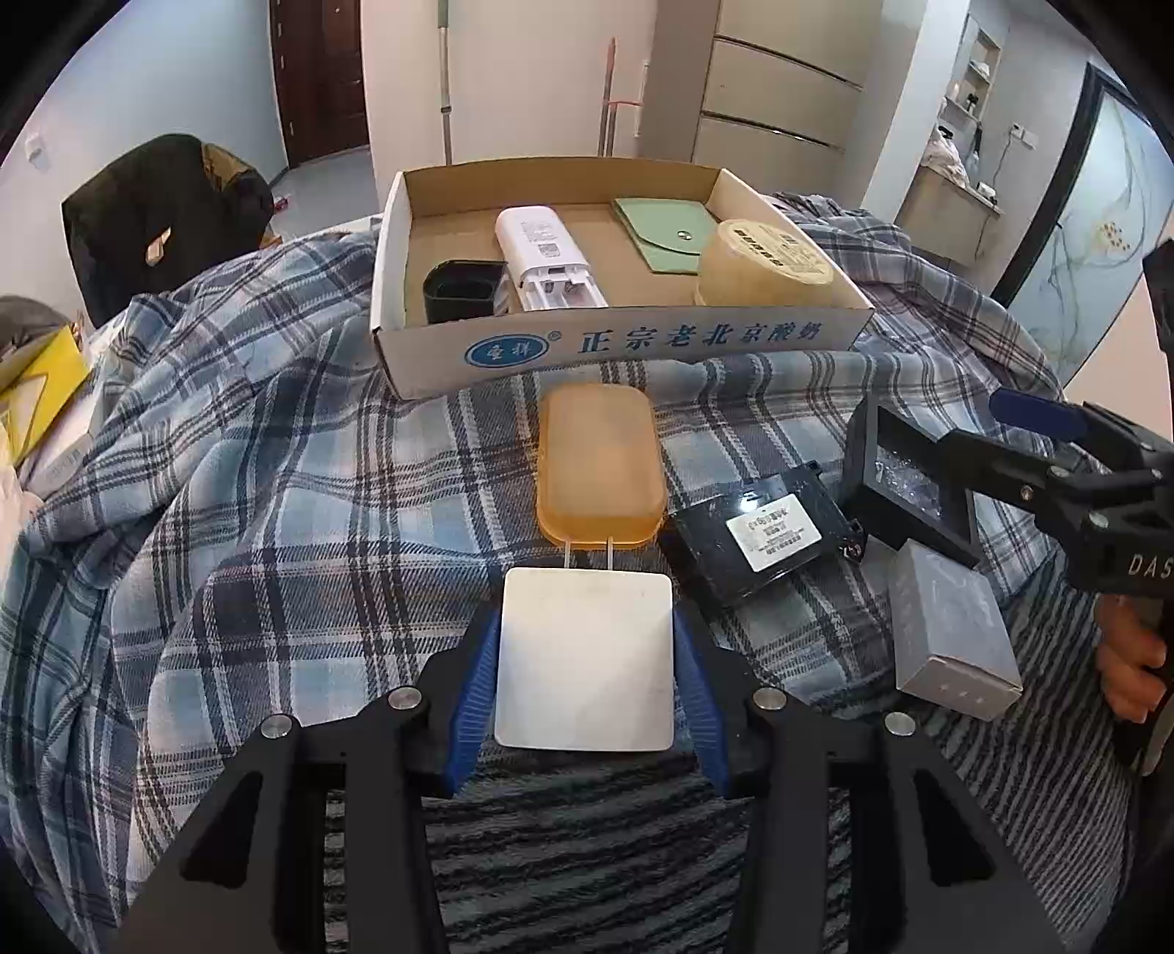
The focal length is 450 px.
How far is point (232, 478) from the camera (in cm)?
13.1
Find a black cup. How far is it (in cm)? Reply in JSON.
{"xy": [459, 290], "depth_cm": 15.0}
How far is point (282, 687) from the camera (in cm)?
10.7
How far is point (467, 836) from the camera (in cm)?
8.3
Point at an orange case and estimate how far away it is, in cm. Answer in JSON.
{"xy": [599, 470], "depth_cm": 14.0}
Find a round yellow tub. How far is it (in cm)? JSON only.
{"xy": [767, 265], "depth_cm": 17.5}
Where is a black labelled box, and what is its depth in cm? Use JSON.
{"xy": [764, 536], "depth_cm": 13.5}
